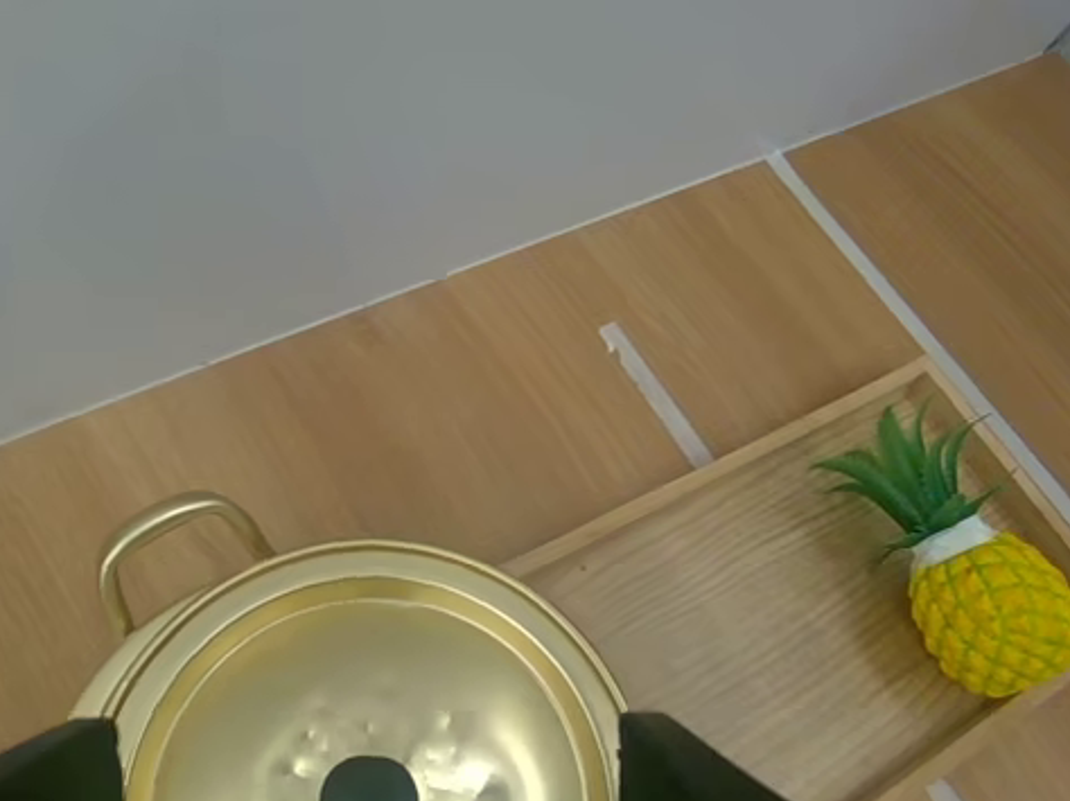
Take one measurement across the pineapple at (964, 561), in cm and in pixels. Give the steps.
Actual span ≈ 12.2 cm
Edge pixels: (878, 422), (1040, 682)
Apparent span = √((1040 - 878)² + (682 - 422)²) = 306 px
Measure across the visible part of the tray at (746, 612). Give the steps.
Actual span ≈ 15.9 cm
Edge pixels: (722, 459), (958, 764)
Apparent span = √((958 - 722)² + (764 - 459)²) = 386 px
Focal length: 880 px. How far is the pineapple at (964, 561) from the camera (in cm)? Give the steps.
Distance from the camera = focal length × actual span / apparent span = 880 × 12.2 / 306 = 35.1 cm
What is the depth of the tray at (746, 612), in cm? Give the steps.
Distance from the camera = focal length × actual span / apparent span = 880 × 15.9 / 386 = 36.2 cm
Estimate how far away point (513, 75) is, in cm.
32.5
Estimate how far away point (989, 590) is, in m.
0.347
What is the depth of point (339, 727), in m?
0.269
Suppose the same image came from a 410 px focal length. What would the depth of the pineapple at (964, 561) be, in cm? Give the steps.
Distance from the camera = focal length × actual span / apparent span = 410 × 12.2 / 306 = 16.3 cm
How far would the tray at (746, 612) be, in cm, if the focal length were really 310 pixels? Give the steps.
Distance from the camera = focal length × actual span / apparent span = 310 × 15.9 / 386 = 12.8 cm
